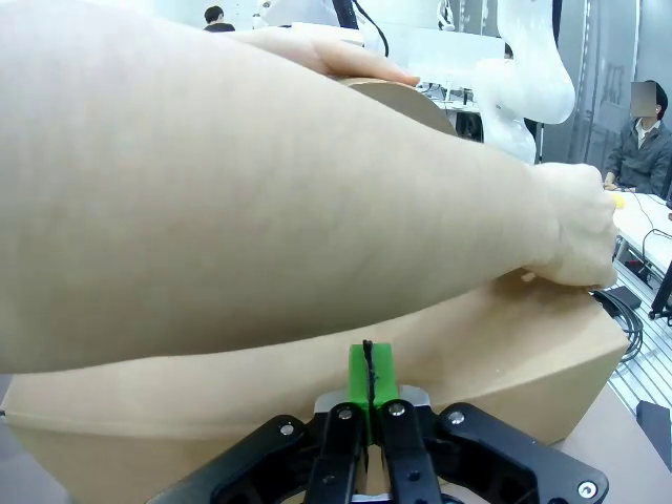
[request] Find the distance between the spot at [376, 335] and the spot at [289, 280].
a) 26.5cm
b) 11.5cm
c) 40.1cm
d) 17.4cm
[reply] b
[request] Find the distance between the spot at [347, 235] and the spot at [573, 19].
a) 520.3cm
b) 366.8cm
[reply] b
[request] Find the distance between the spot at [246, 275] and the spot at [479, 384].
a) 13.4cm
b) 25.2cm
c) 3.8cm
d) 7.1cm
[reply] a
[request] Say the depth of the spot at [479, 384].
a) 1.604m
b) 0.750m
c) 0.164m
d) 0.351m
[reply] c
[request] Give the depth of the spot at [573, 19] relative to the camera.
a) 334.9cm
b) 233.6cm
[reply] b
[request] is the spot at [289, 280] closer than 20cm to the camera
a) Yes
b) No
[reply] a
